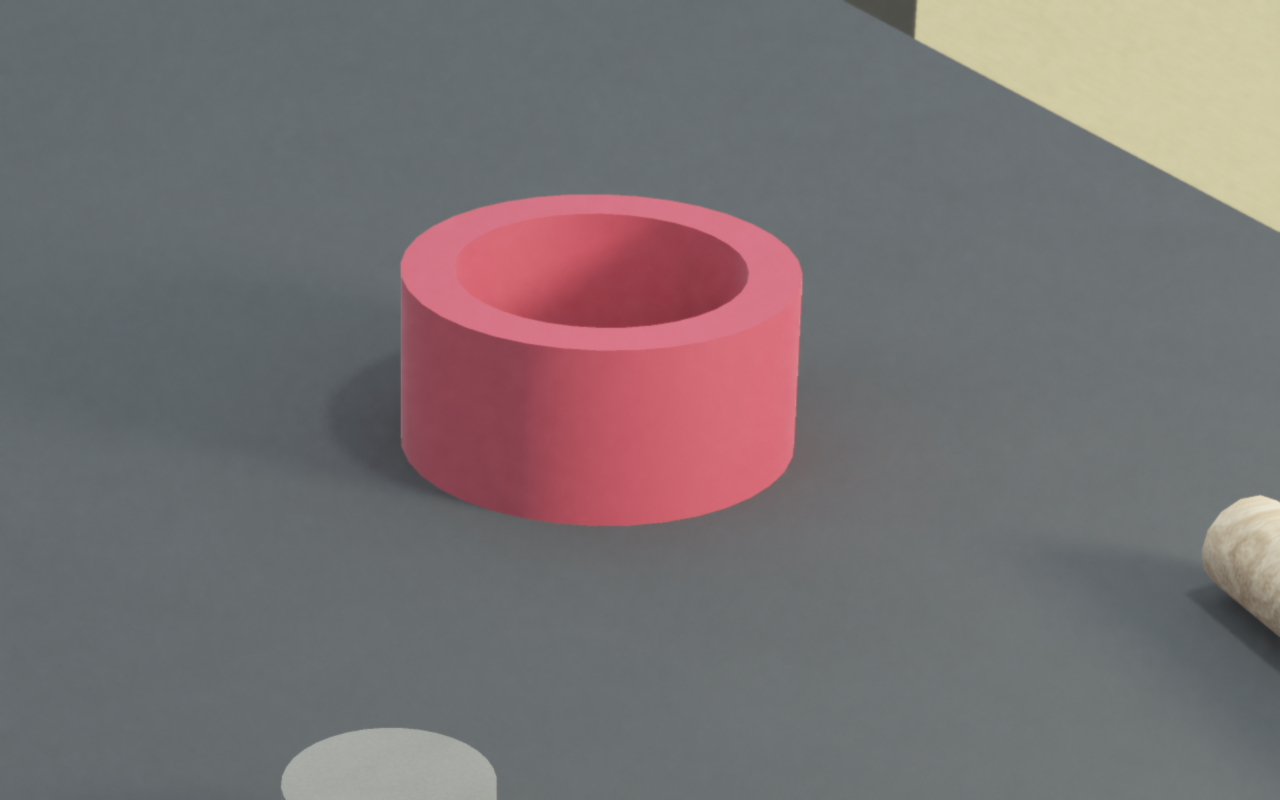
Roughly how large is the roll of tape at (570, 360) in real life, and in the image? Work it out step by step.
Physical size ≈ 10.1 cm
Edge pixels: (401, 360), (797, 360)
Apparent size = 797 - 401 = 396 px
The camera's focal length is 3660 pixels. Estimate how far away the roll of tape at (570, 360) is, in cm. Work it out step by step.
Distance from the camera = focal length * physical size / apparent size = 3660 * 10.1 / 396 = 93.3 cm
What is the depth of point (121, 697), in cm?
83.1
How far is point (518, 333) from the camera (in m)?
0.904
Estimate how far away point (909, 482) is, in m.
0.943
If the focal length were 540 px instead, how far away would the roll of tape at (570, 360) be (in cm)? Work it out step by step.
Distance from the camera = focal length * physical size / apparent size = 540 * 10.1 / 396 = 13.8 cm
